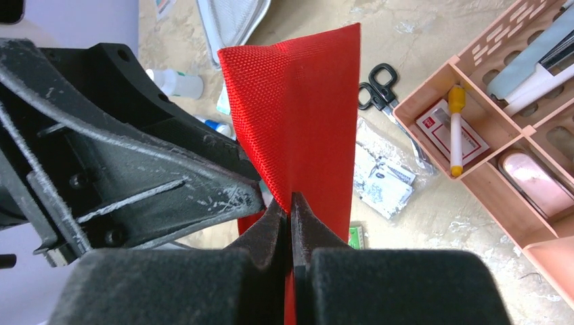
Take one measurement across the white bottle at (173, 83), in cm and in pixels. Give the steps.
Actual size ≈ 4.1 cm
Opposite edges: (172, 95), (175, 71)
Size in the image = √((175 - 172)² + (95 - 71)²) = 24 px
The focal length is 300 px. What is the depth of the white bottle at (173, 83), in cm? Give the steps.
Distance from the camera = focal length · actual size / size in the image = 300 · 4.1 / 24 = 51.2 cm
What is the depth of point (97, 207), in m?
0.130
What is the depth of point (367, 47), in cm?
37.5
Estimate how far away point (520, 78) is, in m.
0.262
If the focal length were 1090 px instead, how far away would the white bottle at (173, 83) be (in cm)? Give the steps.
Distance from the camera = focal length · actual size / size in the image = 1090 · 4.1 / 24 = 186.2 cm
